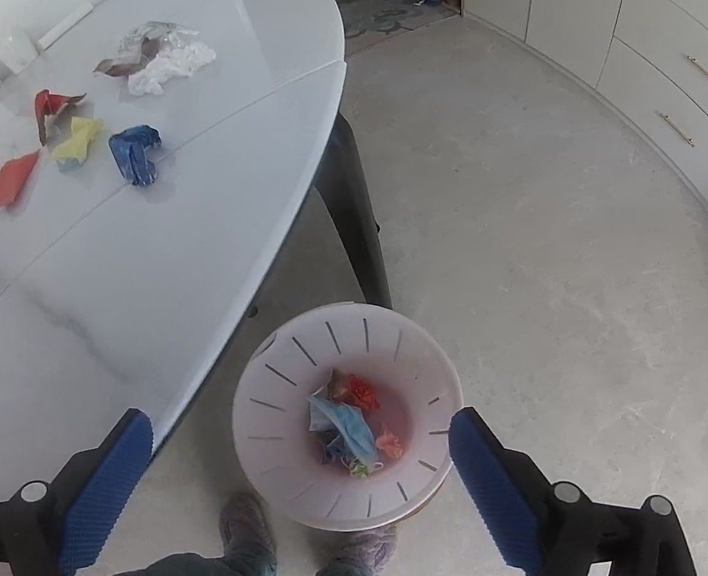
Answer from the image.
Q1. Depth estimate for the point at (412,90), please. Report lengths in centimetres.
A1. Approximately 128.7 centimetres.

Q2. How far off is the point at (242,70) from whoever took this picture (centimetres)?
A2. Approximately 29.2 centimetres.

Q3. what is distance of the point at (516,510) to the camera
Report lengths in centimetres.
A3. Approximately 6.9 centimetres.

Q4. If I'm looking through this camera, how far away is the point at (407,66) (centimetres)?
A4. Approximately 135.7 centimetres.

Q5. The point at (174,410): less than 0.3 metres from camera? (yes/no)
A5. Yes.

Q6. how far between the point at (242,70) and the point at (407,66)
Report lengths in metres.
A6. Approximately 1.317 metres.

